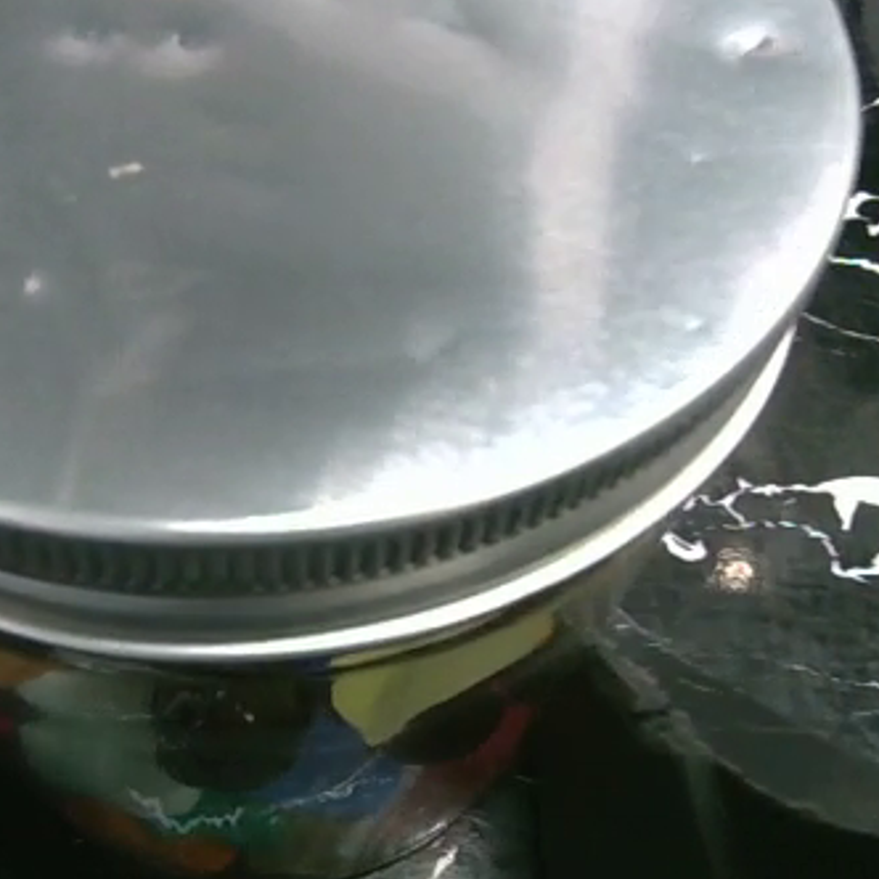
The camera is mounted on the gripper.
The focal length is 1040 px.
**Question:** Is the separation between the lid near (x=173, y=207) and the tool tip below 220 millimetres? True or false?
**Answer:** True

